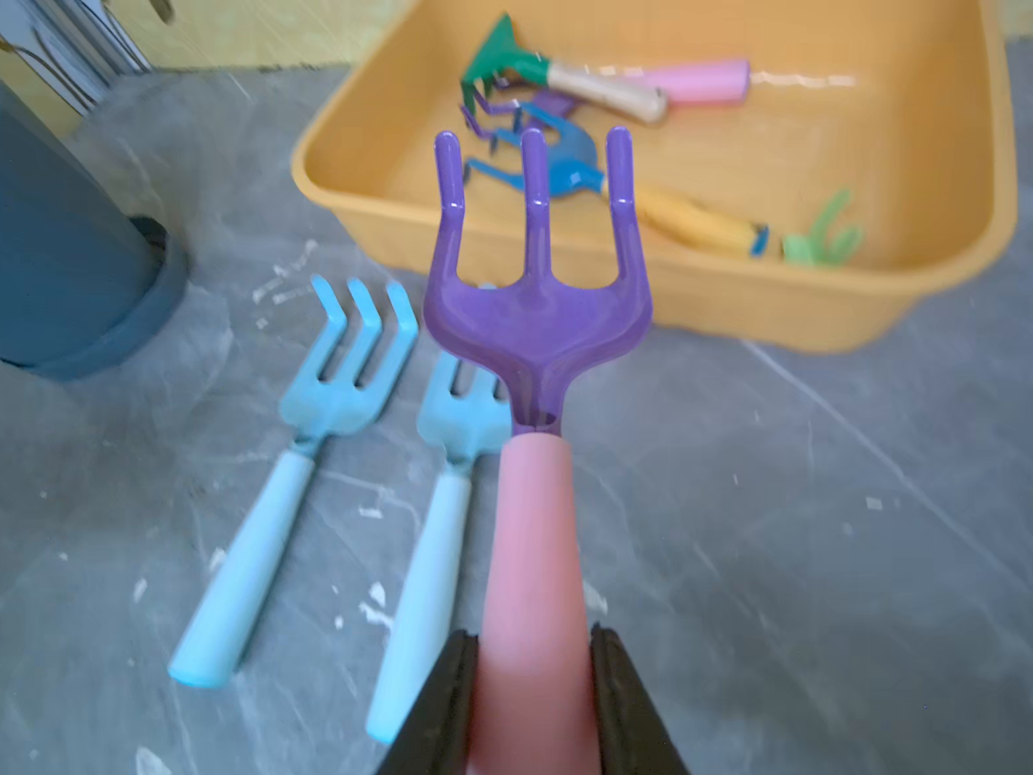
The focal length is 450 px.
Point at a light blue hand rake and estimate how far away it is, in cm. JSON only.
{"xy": [327, 408], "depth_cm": 26.9}
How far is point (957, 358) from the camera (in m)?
0.227
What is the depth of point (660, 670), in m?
0.187
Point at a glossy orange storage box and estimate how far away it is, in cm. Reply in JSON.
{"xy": [905, 133], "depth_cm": 28.4}
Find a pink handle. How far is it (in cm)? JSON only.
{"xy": [698, 84], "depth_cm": 32.3}
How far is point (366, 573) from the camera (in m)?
0.224
